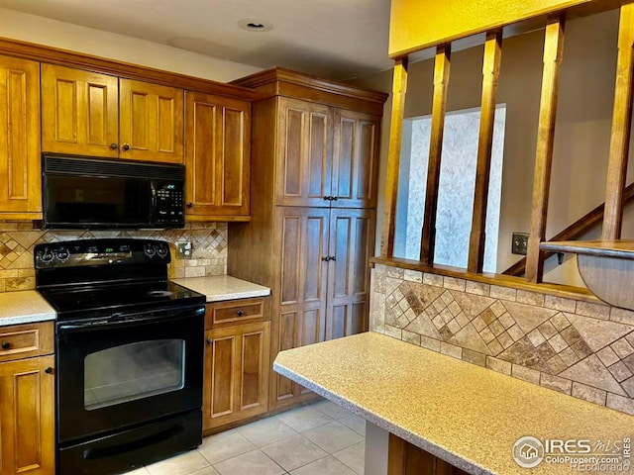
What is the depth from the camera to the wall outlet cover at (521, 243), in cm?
255.8
